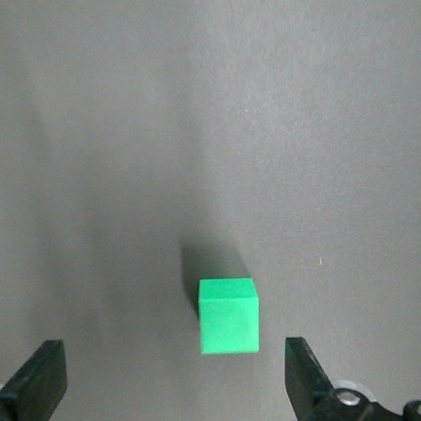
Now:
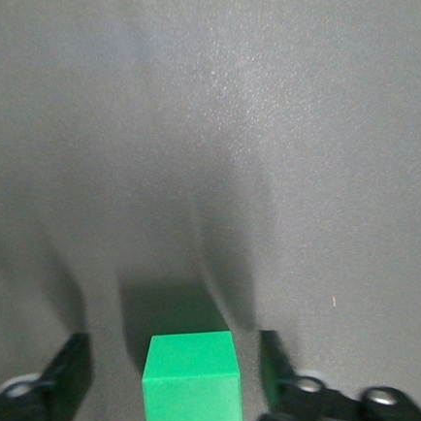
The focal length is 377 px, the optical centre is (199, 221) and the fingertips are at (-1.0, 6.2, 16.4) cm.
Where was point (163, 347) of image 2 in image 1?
[208, 284]
